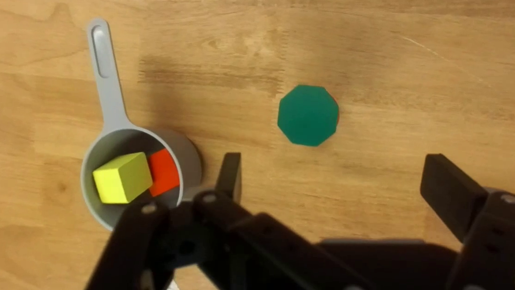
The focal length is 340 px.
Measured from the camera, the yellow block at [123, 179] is 10 in away.
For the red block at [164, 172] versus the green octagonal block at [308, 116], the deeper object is the red block.
